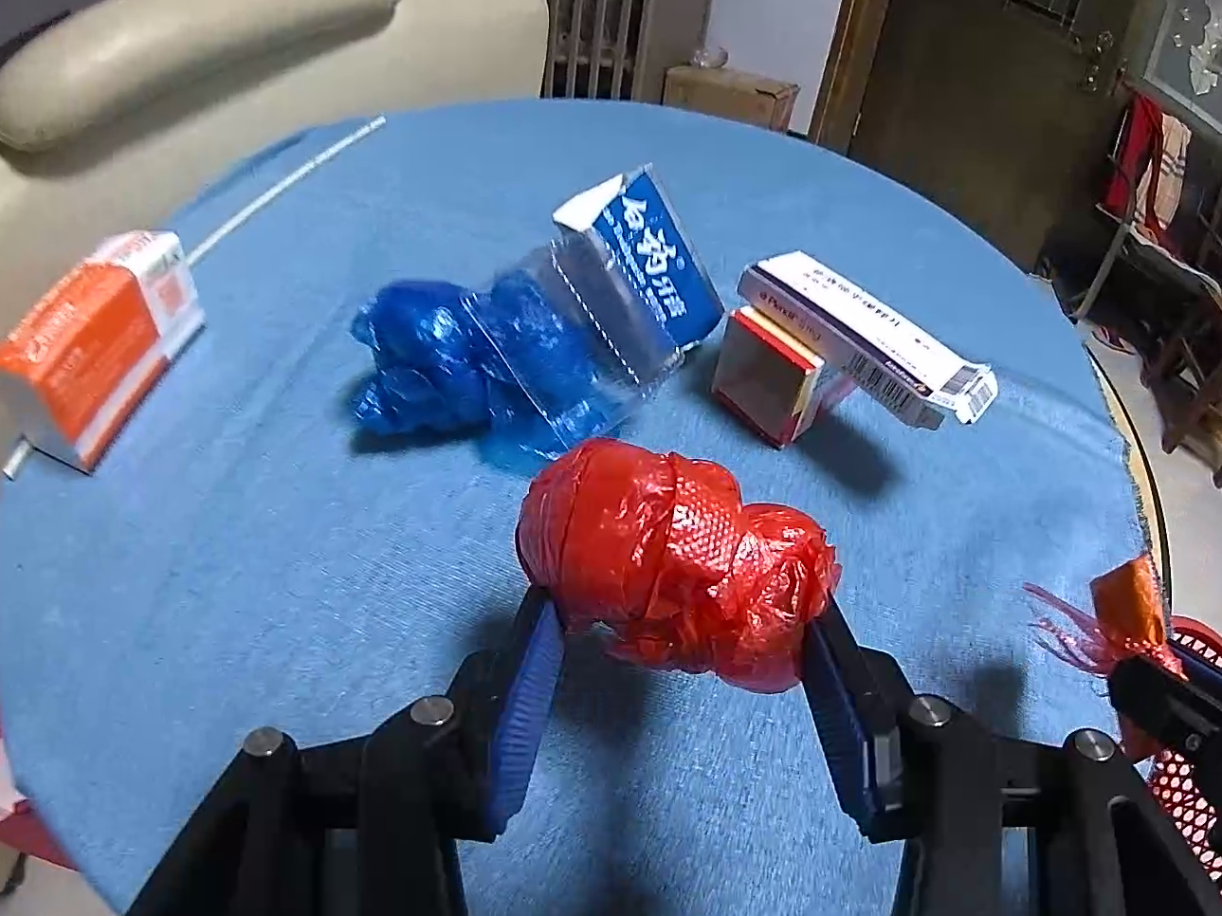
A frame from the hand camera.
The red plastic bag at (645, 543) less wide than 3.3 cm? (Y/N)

N

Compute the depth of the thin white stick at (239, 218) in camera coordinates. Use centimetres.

37.1 cm

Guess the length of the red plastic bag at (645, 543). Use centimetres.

6.2 cm

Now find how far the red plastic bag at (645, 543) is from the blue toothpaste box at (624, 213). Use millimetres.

187 mm

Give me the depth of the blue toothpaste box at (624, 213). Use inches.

9.6 in

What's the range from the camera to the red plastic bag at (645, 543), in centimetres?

10.5 cm

